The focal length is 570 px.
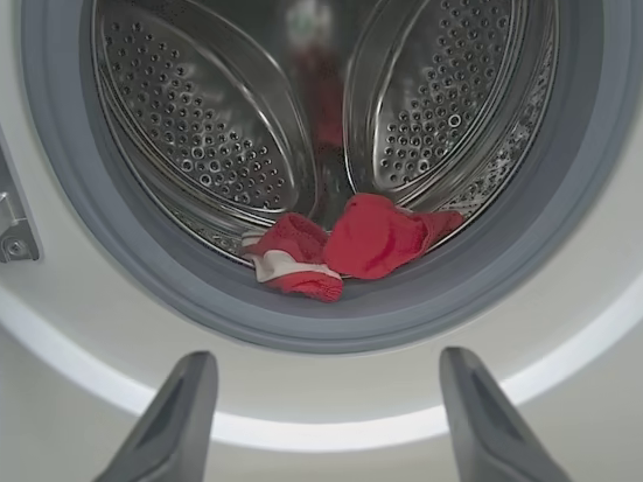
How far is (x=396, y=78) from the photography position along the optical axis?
610mm

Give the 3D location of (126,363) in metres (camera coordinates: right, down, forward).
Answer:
(-0.125, 0.080, 0.363)

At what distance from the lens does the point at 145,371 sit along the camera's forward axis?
368 millimetres

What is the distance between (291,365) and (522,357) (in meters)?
0.156

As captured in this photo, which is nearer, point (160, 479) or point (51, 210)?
point (160, 479)

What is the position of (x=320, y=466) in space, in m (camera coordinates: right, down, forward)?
(-0.001, 0.160, 0.394)

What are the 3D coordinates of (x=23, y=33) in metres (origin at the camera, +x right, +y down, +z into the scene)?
(-0.139, -0.096, 0.267)

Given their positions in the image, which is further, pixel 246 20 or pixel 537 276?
pixel 246 20

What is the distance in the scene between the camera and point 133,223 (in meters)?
0.319

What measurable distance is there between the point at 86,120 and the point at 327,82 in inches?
15.32

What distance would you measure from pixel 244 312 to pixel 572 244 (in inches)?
8.04

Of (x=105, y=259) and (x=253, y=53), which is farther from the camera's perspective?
(x=253, y=53)

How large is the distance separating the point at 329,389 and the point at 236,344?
7.2 centimetres

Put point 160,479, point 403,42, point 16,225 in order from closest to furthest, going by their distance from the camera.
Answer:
point 160,479 → point 16,225 → point 403,42

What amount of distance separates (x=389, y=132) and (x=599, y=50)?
0.348 metres

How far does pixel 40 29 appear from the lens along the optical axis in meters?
0.266

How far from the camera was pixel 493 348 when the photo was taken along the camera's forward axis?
380mm

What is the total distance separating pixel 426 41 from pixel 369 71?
67 millimetres

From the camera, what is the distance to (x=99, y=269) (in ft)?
1.086

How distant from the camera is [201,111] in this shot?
0.635 meters

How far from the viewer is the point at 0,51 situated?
271 millimetres

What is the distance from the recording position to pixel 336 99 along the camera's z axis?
645 millimetres

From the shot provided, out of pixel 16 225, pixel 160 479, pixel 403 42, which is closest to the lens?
pixel 160 479
